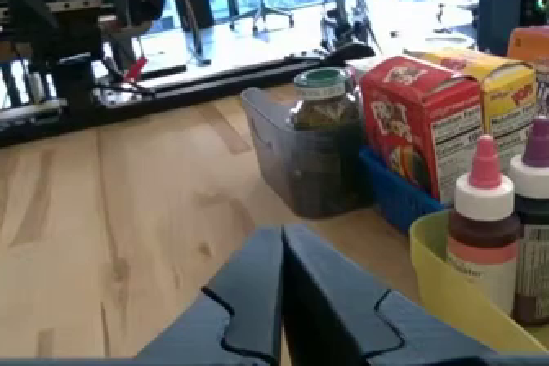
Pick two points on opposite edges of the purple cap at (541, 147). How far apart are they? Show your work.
Real size ≈ 2.3 cm
Opposite edges: (536, 168), (548, 124)
Size in the image = √((548 - 536)² + (168 - 124)²) = 46 px
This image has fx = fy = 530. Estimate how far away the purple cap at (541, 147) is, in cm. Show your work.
Depth = focal length · real size / size in the image = 530 · 2.3 / 46 = 26.5 cm
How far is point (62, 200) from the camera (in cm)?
54.1
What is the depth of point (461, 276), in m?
0.249
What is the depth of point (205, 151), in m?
0.604
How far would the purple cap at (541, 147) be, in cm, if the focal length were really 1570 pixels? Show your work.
Depth = focal length · real size / size in the image = 1570 · 2.3 / 46 = 78.5 cm
